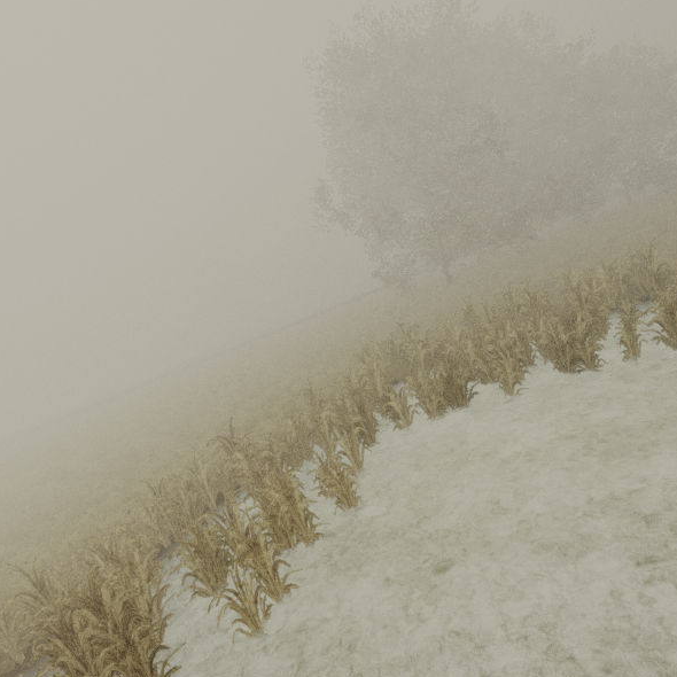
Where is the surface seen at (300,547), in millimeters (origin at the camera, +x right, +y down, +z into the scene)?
(-787, 4340, 7584)

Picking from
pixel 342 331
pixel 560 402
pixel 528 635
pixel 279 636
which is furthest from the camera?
pixel 342 331

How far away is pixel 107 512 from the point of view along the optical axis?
37.3ft

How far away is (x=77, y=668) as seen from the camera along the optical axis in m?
5.42

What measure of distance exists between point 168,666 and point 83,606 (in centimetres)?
174

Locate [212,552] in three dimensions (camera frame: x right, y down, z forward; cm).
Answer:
(-226, 387, 666)

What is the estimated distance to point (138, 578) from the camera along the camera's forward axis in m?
5.99

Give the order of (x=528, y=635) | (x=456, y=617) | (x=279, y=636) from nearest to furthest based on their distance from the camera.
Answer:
(x=528, y=635) < (x=456, y=617) < (x=279, y=636)

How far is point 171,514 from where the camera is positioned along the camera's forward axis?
9.07 metres

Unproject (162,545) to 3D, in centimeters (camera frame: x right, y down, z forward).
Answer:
(-430, 508, 904)

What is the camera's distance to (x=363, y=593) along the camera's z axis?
6.12 meters

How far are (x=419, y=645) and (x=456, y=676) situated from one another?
62 cm

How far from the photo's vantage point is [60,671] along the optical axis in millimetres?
6549

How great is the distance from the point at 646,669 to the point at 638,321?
24.1 ft

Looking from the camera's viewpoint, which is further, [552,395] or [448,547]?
[552,395]

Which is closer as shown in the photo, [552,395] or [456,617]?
[456,617]

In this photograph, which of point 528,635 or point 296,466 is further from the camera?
point 296,466

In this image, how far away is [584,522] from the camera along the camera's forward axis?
19.1 feet

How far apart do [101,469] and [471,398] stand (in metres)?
16.3

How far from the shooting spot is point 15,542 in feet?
38.8

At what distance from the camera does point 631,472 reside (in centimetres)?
637
